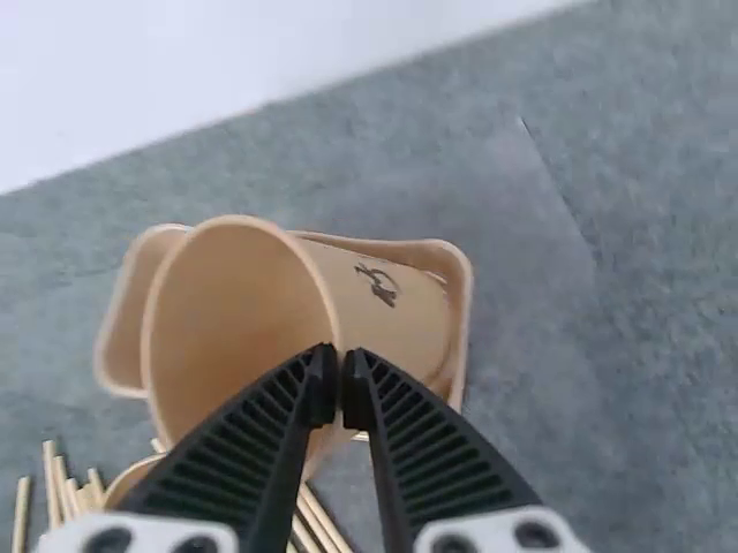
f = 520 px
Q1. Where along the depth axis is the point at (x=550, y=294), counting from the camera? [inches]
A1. 14.2

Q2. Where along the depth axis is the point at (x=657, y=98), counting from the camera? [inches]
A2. 16.3

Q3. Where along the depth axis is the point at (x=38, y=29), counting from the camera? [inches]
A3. 13.8

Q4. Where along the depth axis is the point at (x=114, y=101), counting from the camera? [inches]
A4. 16.4

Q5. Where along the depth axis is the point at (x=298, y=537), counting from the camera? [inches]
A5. 12.7

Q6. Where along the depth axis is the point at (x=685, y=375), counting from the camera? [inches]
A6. 12.9

